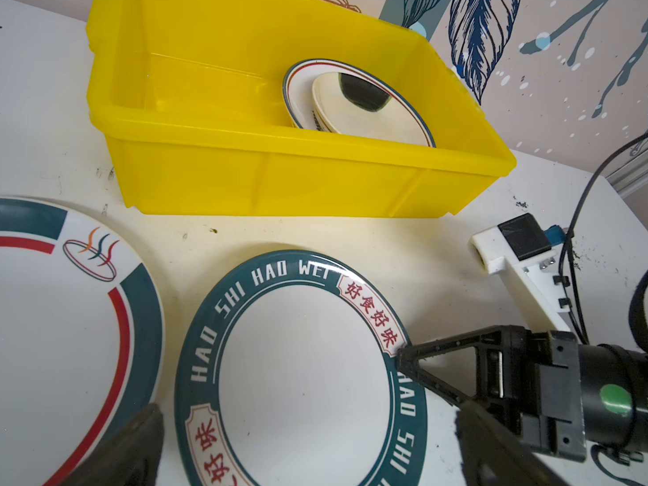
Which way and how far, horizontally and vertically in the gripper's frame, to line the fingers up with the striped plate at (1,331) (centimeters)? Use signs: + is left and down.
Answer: [17.5, 3.0]
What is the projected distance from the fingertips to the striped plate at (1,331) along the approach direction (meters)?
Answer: 0.074
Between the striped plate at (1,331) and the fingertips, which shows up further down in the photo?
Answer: the fingertips
